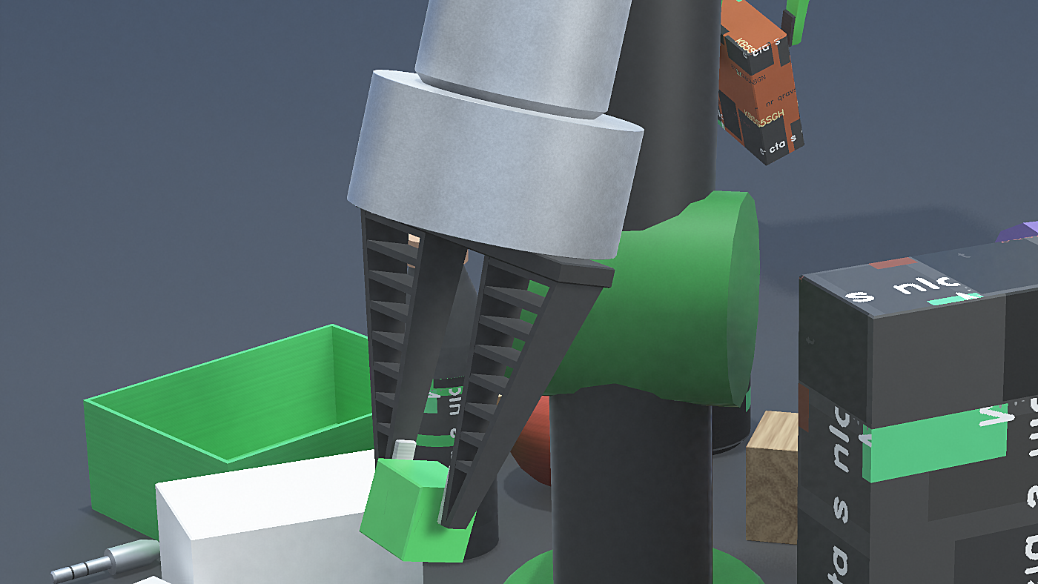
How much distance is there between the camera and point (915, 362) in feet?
3.381

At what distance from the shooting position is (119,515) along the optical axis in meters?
1.376

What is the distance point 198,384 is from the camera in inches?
55.90

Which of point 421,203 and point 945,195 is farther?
point 945,195

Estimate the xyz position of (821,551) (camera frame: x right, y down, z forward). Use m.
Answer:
(0.117, 0.101, 1.084)

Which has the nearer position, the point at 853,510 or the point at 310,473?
the point at 853,510

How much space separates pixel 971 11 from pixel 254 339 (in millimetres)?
959

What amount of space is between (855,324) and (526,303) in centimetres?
25.5

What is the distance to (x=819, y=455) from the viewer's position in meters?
1.073

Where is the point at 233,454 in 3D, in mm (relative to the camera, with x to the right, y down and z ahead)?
(-147, 84, 1446)

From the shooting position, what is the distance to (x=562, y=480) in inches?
46.18

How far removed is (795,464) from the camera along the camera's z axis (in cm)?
131.8

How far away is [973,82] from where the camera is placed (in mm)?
2149

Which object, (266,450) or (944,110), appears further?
(944,110)

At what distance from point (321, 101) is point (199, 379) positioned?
751 mm

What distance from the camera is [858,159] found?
1.955 meters

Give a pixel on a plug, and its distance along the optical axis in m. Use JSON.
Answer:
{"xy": [113, 561], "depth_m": 1.313}

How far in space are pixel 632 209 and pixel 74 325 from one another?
619 mm
